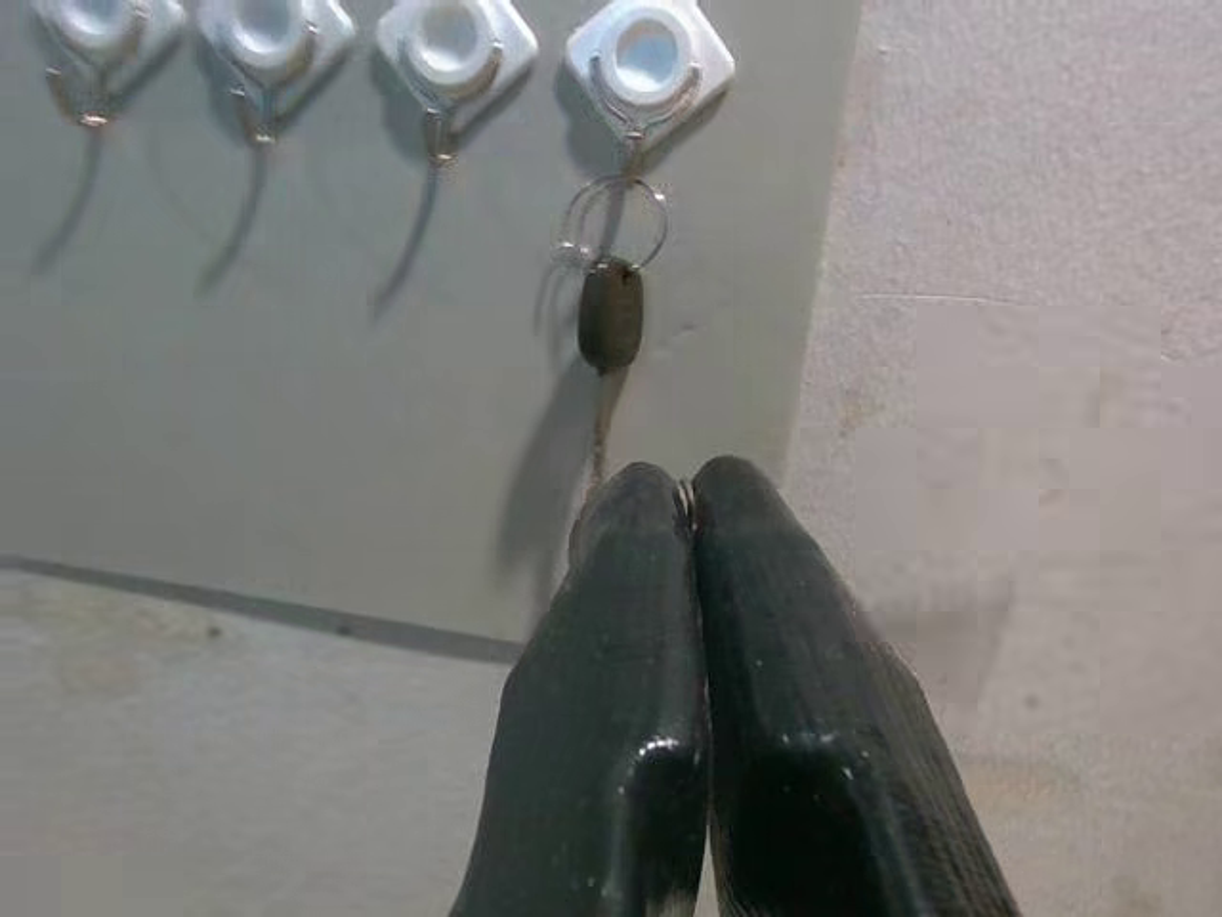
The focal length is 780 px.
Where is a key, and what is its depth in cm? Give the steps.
Pixel: (613, 291)
Endpoints: (611, 256), (611, 369)
Size in pixels = 369 - 256 = 113 px
Real size ≈ 3.3 cm
Depth = focal length * real size / size in pixels = 780 * 3.3 / 113 = 22.8 cm
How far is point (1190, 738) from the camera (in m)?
0.243
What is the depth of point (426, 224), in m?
0.237
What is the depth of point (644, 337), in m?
0.234
